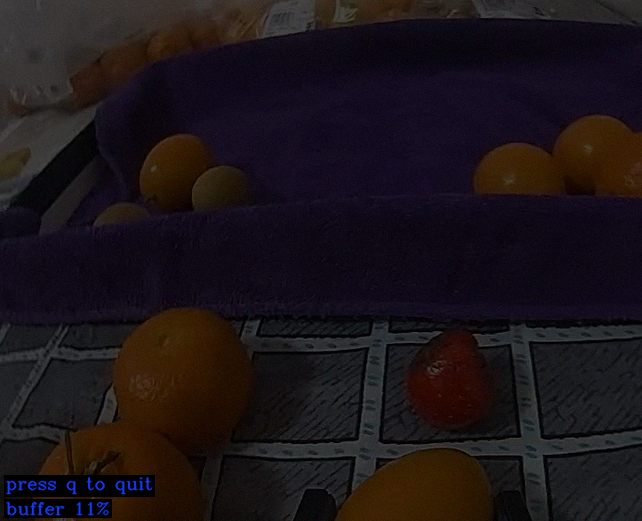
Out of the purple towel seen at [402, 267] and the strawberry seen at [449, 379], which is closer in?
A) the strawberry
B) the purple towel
A
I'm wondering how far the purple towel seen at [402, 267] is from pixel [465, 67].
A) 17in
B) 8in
B
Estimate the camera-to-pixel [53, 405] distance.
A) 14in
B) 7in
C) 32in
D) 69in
B
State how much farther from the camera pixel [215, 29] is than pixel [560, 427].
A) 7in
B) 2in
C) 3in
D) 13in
D
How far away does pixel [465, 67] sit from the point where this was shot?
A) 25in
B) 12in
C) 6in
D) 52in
B
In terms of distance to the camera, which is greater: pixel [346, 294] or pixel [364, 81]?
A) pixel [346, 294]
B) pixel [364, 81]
B
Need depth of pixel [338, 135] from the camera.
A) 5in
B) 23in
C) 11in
C
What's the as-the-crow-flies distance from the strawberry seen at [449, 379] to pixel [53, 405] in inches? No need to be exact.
5in
